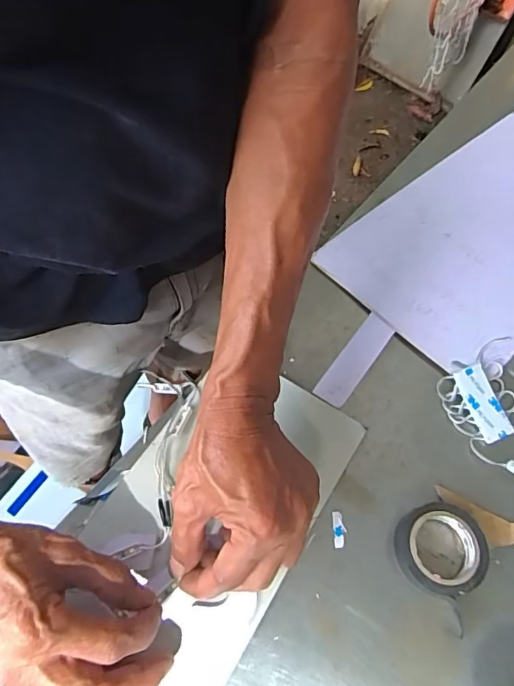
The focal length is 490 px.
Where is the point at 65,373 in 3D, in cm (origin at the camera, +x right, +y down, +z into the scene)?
(-19.2, 3.1, 48.9)

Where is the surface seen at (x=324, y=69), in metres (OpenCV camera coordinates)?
(0.040, -0.165, 0.292)

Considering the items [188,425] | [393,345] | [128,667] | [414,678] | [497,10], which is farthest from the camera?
[497,10]

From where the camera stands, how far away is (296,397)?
1.361ft

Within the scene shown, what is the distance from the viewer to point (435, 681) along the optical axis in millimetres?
319

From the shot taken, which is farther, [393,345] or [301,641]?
[393,345]

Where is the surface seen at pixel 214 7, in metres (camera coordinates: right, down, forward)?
(-0.022, -0.178, 0.257)

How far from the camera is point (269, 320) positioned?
314mm

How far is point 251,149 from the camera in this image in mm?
315

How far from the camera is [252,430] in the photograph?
0.31 metres

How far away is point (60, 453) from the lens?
2.076 ft

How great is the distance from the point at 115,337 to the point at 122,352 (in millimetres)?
27

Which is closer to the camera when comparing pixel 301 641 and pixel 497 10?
pixel 301 641

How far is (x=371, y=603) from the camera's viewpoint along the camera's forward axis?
0.34 meters

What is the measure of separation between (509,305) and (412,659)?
312 millimetres

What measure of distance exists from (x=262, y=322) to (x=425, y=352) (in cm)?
19.6

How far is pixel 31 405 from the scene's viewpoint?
0.53 m

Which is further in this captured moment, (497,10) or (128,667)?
(497,10)

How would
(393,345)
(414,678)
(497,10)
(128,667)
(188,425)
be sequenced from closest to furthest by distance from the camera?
1. (128,667)
2. (414,678)
3. (188,425)
4. (393,345)
5. (497,10)

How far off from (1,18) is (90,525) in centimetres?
31.1

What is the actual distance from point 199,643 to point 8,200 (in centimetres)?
30.3

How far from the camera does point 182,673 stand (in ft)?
1.04

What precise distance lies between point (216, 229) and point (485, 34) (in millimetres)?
1832
